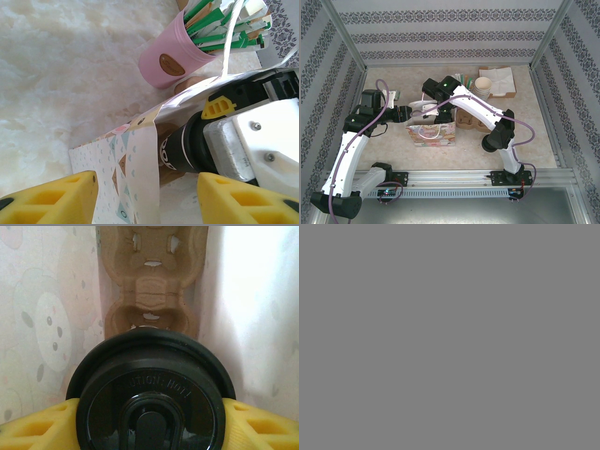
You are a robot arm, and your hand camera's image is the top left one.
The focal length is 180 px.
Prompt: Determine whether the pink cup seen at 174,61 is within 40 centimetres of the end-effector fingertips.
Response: Yes.

